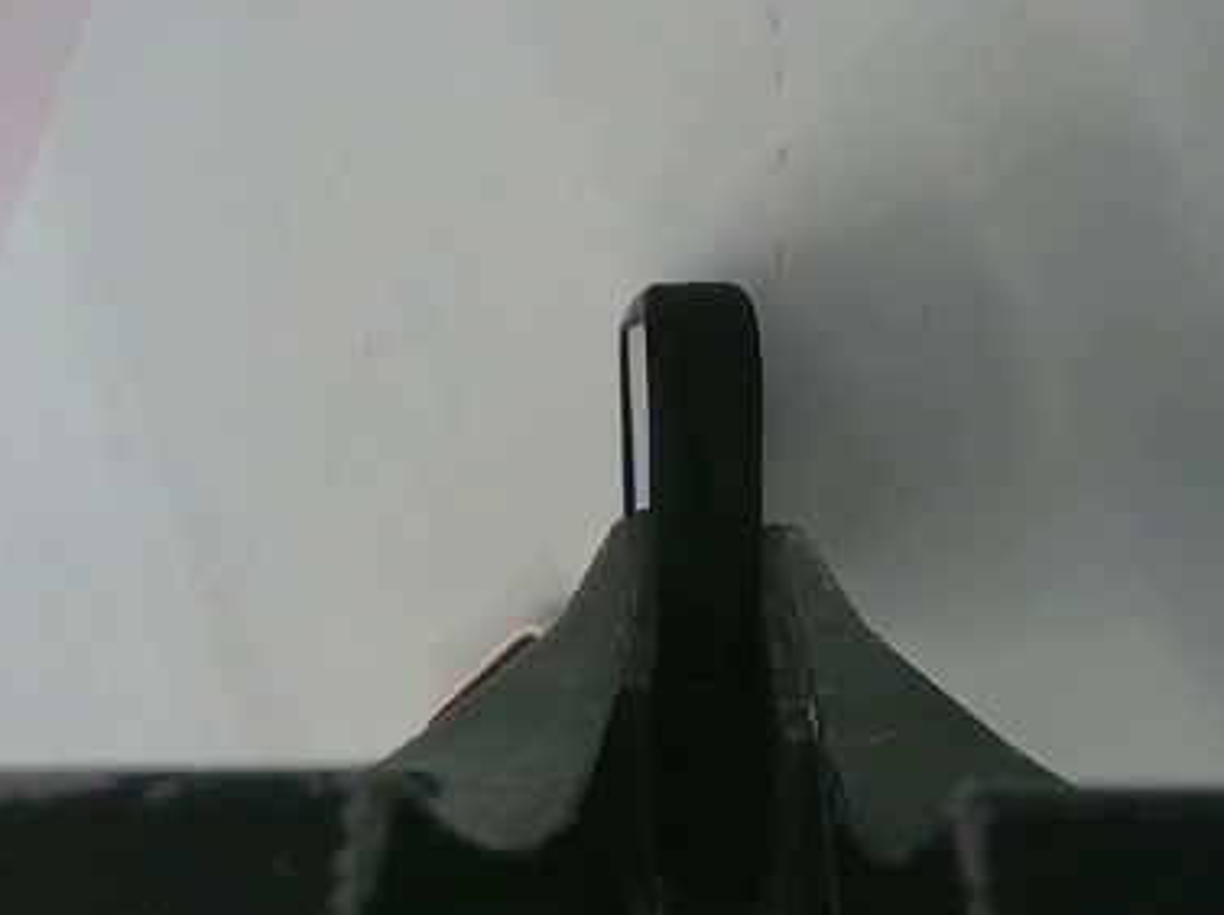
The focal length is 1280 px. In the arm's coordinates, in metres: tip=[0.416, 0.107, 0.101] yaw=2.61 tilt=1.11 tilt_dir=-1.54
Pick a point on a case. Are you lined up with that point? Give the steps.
Case: pixel (702, 374)
Going straight down, the gripper lands at: (1100, 509)
Error right in the image ≈ -0.002 m
Error up in the image ≈ 0.022 m
Image right, in the arm's axes = (cos(yaw), sin(yaw)) = (cos(2.61), sin(2.61)) = (-0.862, 0.507)
Image up, in the arm's axes = (-sin(yaw), cos(yaw)) = (-0.507, -0.862)
Move = error right · image right + error up · image up = -0.002 · (-0.862, 0.507) + 0.022 · (-0.507, -0.862) = (-0.009, -0.020) m
Goal = tip + move = (0.416, 0.107) + (-0.009, -0.020) = (0.407, 0.087) m
Length of the move = √((-0.009)² + (-0.020)²) = 0.022 m
Lined up (within 0.02 m)? 0.022 ≥ 0.02, so no
